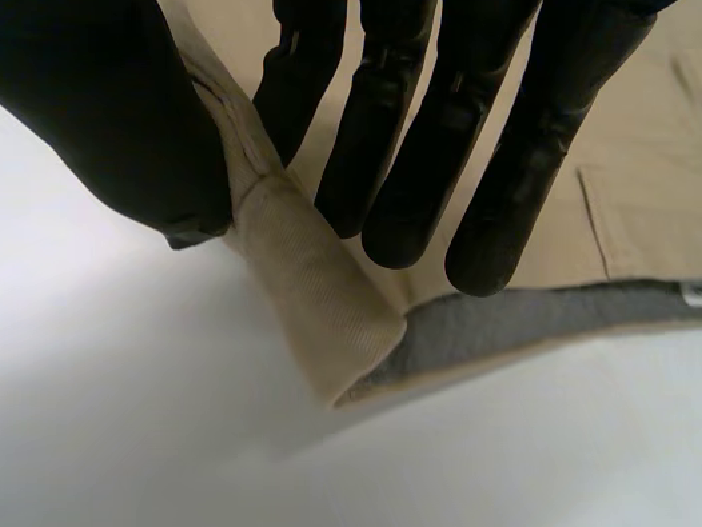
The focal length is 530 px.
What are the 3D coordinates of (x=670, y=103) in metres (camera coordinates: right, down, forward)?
(0.189, -0.095, 0.325)

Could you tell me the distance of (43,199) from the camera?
186mm

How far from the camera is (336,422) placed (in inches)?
7.42

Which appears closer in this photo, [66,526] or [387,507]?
[66,526]

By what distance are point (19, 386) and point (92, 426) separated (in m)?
0.03

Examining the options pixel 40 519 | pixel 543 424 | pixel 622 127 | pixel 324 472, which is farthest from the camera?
pixel 622 127

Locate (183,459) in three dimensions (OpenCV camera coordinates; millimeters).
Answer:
(-55, 65, 169)

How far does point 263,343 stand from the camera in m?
0.19

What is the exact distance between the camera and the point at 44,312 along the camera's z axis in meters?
0.17

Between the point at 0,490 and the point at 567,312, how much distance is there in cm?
23.0

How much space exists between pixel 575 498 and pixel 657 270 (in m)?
0.12

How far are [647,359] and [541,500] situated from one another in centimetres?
9.5

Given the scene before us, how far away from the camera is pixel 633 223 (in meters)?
0.27

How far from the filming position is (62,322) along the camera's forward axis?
0.567 ft

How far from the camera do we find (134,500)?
0.526ft

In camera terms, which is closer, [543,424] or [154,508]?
[154,508]

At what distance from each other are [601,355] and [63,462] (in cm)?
22.2

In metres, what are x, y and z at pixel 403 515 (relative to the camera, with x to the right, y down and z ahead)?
(0.018, 0.088, 0.182)

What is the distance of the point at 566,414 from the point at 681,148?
18.1 centimetres

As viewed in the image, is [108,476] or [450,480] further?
[450,480]

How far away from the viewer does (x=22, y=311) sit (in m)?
0.17

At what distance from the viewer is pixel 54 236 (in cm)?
18.2

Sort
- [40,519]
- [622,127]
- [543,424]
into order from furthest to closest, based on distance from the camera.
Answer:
[622,127] → [543,424] → [40,519]
